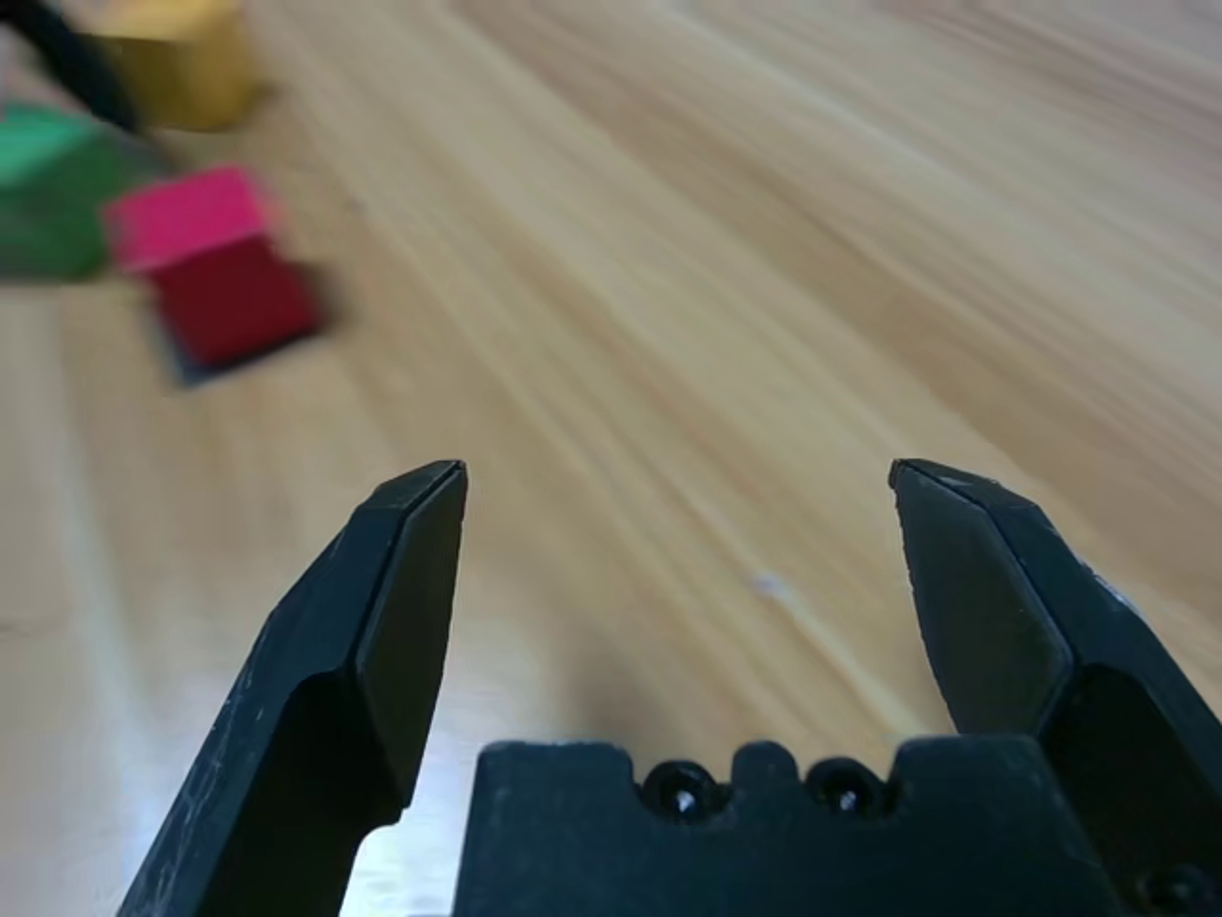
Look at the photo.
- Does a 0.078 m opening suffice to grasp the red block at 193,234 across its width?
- yep
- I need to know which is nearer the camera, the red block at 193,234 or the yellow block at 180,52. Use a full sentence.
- Looking at the red block at 193,234 and the yellow block at 180,52, the camera sits closer to the red block.
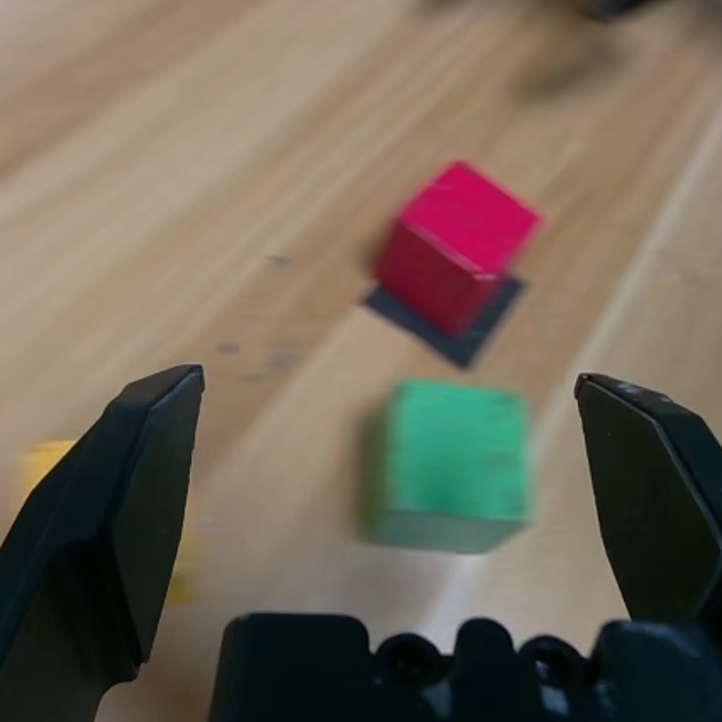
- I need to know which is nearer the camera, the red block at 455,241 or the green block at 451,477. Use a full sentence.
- Looking at the red block at 455,241 and the green block at 451,477, the camera sits closer to the green block.
